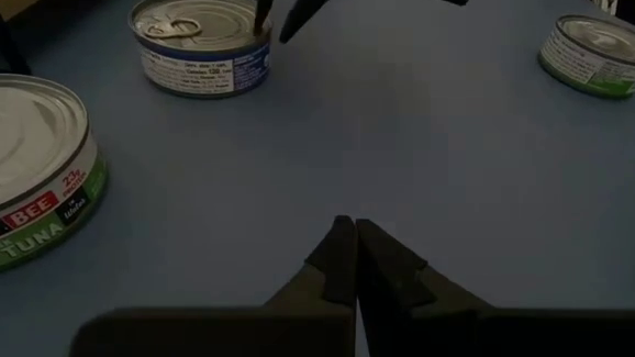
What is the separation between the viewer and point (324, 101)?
0.767 ft

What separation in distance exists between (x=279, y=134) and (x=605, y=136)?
231mm

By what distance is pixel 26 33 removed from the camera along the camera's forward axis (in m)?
0.246

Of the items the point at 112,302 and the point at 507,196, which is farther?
the point at 507,196

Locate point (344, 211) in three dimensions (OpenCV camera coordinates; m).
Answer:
(0.013, 0.016, 0.176)

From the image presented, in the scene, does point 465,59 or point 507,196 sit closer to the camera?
point 507,196

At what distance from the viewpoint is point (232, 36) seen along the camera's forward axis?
0.702 ft

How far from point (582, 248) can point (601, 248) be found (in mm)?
11

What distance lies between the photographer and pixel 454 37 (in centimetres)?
32.1

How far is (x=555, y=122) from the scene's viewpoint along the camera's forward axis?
249mm

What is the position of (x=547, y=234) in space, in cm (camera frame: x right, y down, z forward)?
(12.0, 2.9, 18.1)

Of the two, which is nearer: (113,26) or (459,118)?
(459,118)

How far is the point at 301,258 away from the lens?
0.156m

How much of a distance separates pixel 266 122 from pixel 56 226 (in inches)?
4.51

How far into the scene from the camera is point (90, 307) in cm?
13.3

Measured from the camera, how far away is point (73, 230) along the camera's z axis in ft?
0.492

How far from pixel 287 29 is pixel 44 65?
154mm

